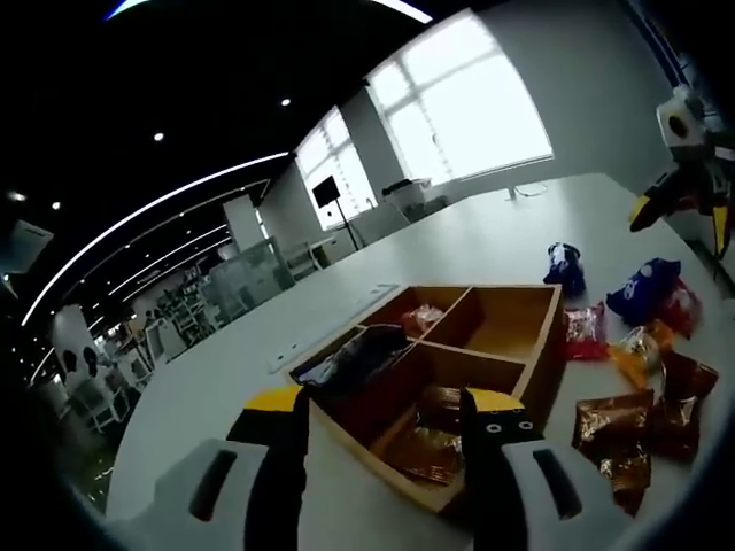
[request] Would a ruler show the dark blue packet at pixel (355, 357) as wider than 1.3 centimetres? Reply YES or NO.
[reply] YES
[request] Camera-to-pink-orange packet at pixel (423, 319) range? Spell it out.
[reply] twenty-six centimetres
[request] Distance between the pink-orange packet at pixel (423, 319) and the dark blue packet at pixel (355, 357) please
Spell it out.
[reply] eleven centimetres
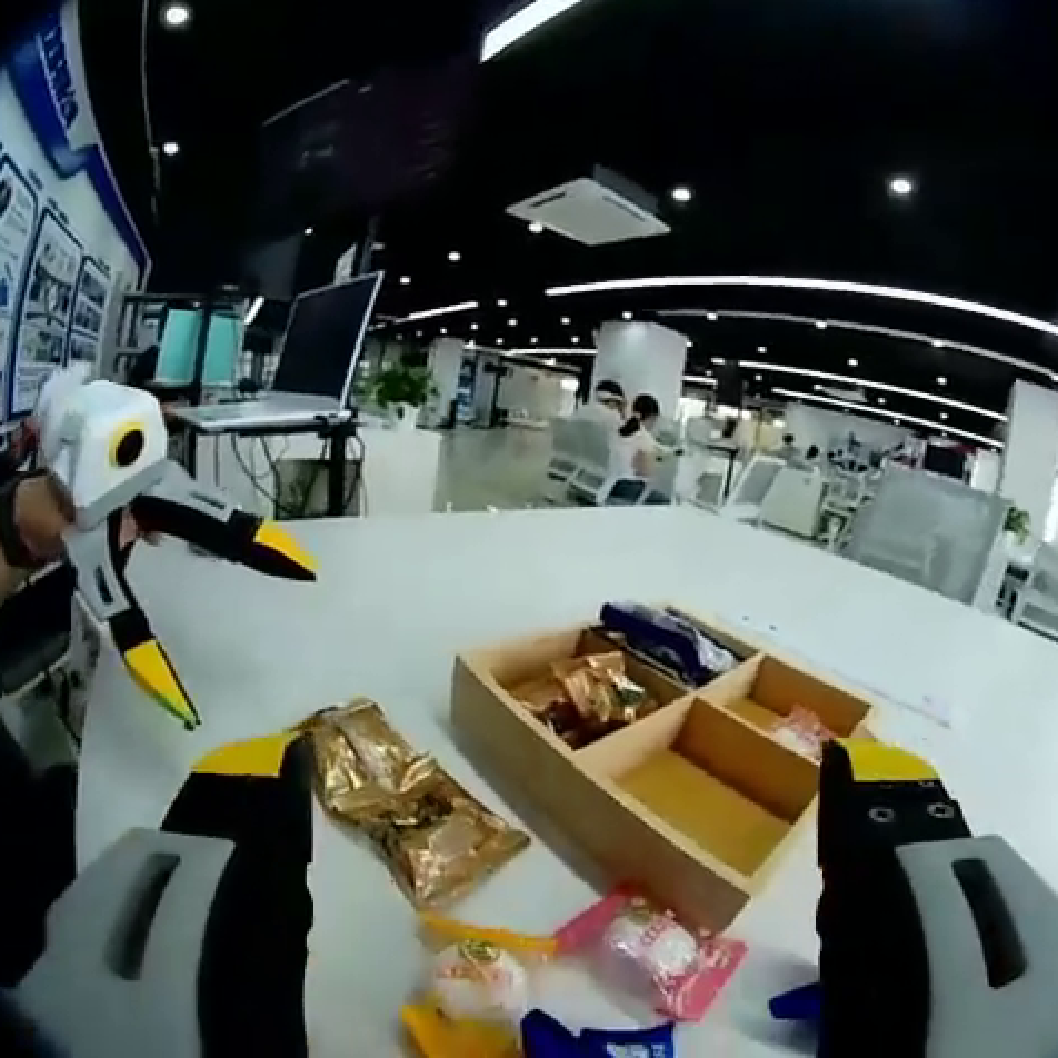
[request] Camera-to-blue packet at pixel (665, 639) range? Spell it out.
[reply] thirty centimetres
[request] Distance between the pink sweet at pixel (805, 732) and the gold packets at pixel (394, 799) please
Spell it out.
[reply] twenty-four centimetres
